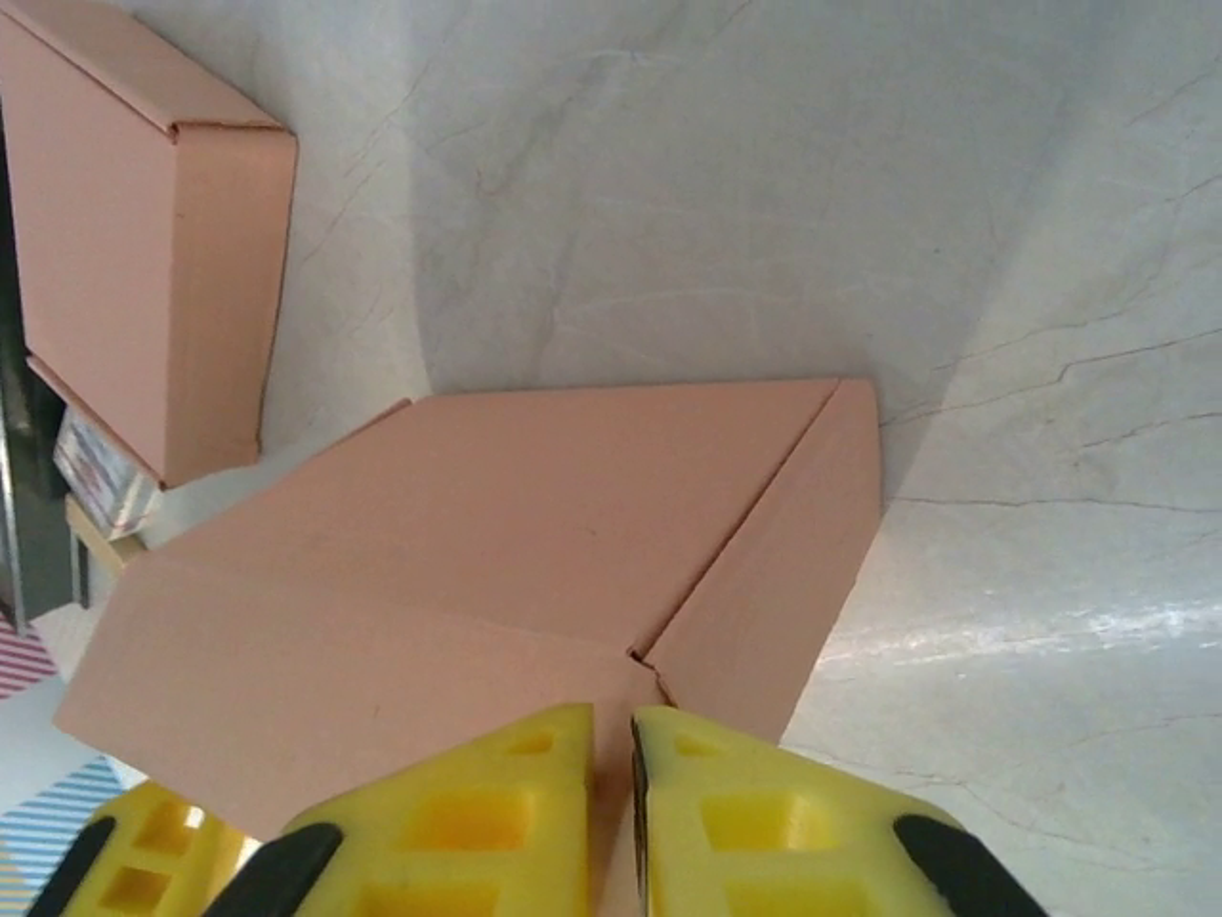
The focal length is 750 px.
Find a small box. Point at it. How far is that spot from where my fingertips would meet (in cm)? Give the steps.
Where the fingertips would meet: at (614, 744), depth ~ 9.3 cm
Small box: at (117, 495), depth ~ 39.1 cm
Ahead = object depth - fingertip depth = 39.1 - 9.3 = 29.8 cm
Right of the fingertips ~ -25.6 cm
Down from the fingertips ~ -1.7 cm
Total distance = sqrt(ahead**2 + right**2 + down**2) = sqrt(29.8**2 + (-25.6)**2 + (-1.7)**2) = 39.3 cm
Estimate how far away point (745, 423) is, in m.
0.162
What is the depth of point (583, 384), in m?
0.222
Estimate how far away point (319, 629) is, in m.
0.126
